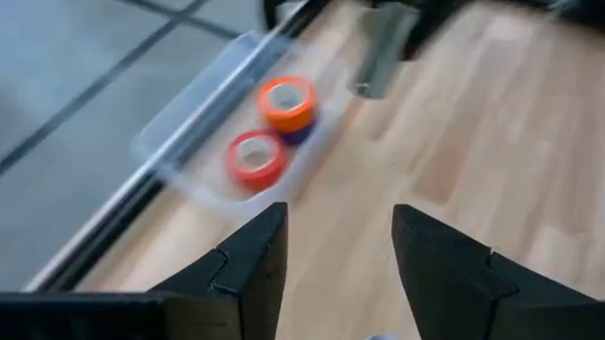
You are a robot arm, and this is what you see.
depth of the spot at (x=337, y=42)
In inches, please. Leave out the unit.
20.7

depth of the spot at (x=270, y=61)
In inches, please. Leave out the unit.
18.7

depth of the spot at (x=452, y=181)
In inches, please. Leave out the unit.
15.4

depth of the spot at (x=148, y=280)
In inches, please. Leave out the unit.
14.1

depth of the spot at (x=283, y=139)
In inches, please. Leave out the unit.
16.4

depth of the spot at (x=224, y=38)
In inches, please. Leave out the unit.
75.2

